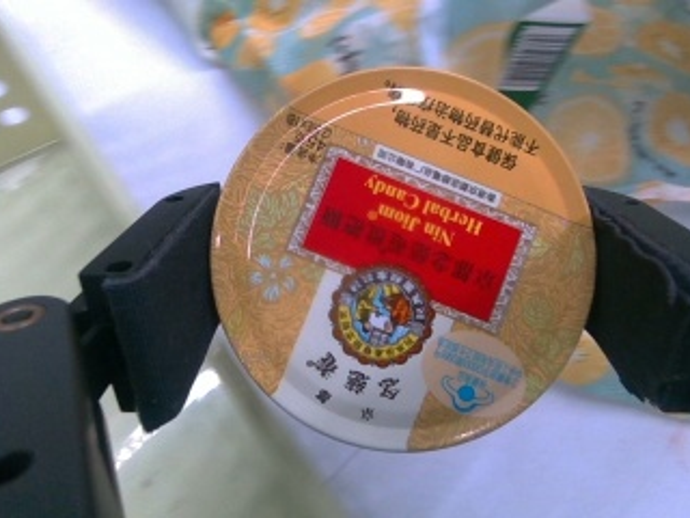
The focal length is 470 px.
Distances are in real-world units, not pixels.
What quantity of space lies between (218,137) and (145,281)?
0.186 meters

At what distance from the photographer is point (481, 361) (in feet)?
0.252

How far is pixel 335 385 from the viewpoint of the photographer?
0.078 meters

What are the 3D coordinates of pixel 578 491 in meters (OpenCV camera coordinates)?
(0.098, 0.097, 0.190)

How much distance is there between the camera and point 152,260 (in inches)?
2.74

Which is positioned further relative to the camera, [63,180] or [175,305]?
[63,180]

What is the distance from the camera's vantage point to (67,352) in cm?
6.0

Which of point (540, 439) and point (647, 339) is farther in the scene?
point (540, 439)

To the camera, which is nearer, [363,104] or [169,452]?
[363,104]

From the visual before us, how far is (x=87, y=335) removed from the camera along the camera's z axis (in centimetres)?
6.9

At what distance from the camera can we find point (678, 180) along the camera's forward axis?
0.816ft

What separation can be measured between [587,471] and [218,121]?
23.6 centimetres

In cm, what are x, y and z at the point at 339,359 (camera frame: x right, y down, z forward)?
(-0.1, 1.7, 7.8)

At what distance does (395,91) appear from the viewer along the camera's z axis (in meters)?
0.081

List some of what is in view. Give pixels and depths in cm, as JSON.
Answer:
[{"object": "candy tin", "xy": [402, 257], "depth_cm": 7.9}]

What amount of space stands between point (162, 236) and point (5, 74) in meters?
0.171

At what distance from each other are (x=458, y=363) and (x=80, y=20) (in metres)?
0.283

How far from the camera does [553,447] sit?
0.196m
